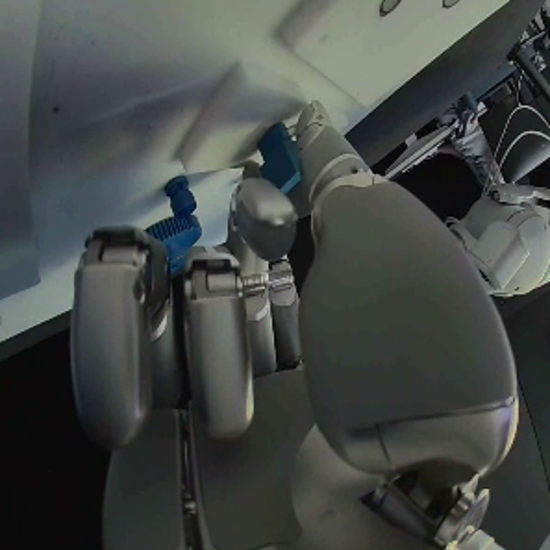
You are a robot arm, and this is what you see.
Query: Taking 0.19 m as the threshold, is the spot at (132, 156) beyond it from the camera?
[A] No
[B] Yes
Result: [A]
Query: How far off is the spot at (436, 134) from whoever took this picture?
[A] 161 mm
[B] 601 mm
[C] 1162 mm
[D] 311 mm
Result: [C]
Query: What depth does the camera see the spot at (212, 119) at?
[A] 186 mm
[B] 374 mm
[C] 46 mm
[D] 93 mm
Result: [D]
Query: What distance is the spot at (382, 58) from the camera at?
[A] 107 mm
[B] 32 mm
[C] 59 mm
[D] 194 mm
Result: [A]
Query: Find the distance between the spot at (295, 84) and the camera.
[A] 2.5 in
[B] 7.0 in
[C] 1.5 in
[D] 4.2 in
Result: [D]
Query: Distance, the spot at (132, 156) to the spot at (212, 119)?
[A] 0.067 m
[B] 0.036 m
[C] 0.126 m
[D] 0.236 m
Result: [B]
